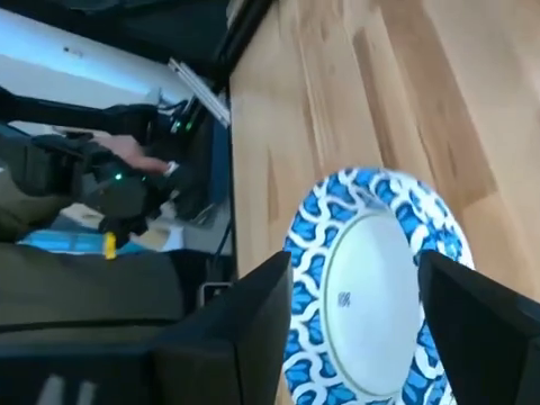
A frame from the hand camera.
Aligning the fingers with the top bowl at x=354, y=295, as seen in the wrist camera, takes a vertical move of 11.5 cm down.
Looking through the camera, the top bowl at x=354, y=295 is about 28.9 cm away.
